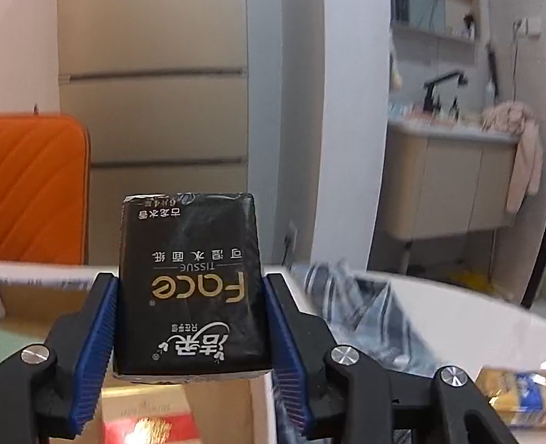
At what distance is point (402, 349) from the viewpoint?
31.1 centimetres

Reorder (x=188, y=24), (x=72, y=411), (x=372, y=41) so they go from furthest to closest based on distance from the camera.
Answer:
1. (x=372, y=41)
2. (x=188, y=24)
3. (x=72, y=411)

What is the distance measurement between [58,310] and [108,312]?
0.777 feet

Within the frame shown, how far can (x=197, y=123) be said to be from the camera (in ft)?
3.193

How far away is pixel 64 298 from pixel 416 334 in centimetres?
32.2

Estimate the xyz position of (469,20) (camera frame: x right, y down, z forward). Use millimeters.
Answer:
(1090, -978, 1578)

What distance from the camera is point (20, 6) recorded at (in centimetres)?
107.9

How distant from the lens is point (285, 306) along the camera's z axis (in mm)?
105

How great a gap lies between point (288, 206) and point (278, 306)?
1.435 m

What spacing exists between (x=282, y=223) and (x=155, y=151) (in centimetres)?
76.9

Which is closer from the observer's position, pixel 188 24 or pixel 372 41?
pixel 188 24

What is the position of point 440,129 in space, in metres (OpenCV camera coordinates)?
(0.629, -0.316, 1.265)

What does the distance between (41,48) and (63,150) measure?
1.150 m

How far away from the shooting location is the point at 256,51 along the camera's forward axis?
1449mm

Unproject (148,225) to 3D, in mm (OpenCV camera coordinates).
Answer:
(-41, 2, 122)

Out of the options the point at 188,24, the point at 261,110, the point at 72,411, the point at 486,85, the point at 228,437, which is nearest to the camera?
the point at 72,411

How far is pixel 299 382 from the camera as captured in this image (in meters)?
0.080

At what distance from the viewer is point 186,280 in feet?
0.372

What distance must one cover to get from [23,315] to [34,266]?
0.437 feet

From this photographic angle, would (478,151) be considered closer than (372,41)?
No

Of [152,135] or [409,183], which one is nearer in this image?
[152,135]

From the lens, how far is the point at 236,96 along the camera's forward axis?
97.8cm

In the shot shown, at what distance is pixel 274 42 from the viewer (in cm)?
145.1
